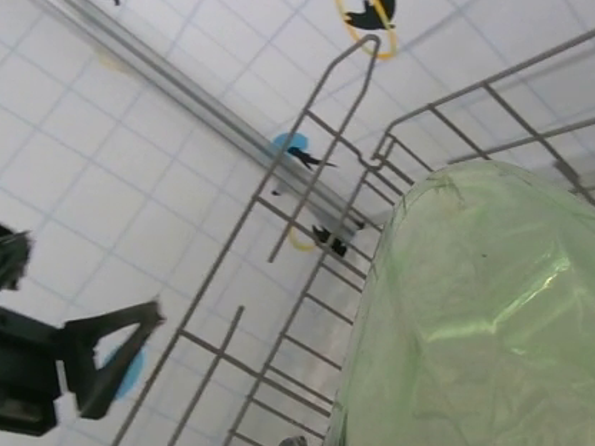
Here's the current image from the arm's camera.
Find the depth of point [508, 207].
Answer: 157 millimeters.
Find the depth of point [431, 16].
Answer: 524 millimeters.
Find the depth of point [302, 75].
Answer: 681 millimeters.
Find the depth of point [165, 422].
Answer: 748 millimeters.
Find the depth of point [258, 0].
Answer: 612 millimeters.
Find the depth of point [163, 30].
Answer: 736 millimeters.
